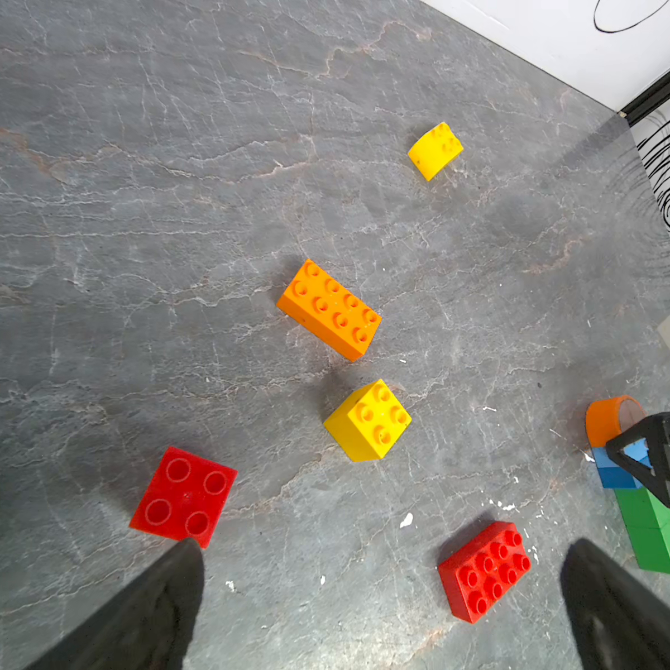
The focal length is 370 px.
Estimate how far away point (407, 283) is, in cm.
30.9
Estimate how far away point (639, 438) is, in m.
0.31
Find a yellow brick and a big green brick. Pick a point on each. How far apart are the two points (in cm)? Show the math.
Yellow brick: at (369, 422), depth: about 20.9 cm
Big green brick: at (644, 512), depth: about 35.3 cm
Difference across the image: about 27.7 cm
Depth difference = 35.3 - 20.9 = 14.4 cm
Distance = sqrt(difference across the image^2 + depth difference^2) = sqrt(27.7^2 + 14.4^2) = 31.2 cm
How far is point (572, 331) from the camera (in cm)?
41.5
